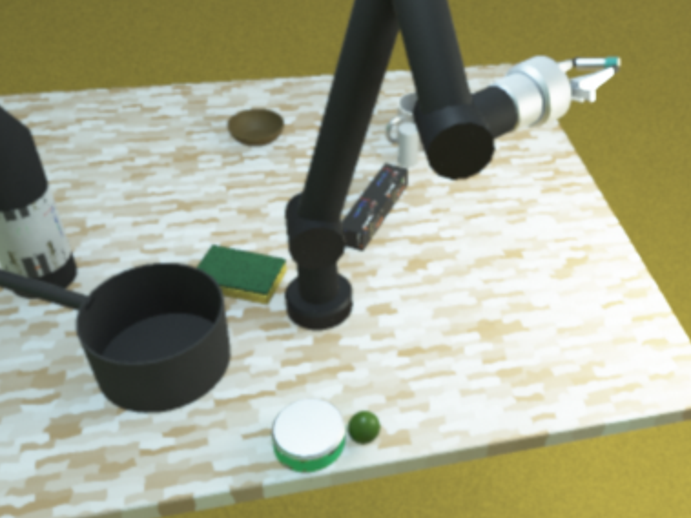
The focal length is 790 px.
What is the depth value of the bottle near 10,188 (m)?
That's 1.047 meters.

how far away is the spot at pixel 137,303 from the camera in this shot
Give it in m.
About 1.108 meters.

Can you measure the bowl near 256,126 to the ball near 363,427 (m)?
0.702 meters

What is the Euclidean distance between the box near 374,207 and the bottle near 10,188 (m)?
About 0.493 meters, straight-line.

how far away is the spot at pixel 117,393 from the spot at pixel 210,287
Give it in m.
Looks like 0.167 meters.

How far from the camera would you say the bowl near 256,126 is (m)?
Maybe 1.464 meters.

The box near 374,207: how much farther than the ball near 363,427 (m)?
Something like 0.297 meters.

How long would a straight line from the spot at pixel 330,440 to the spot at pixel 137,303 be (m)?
Somewhere around 0.343 meters.

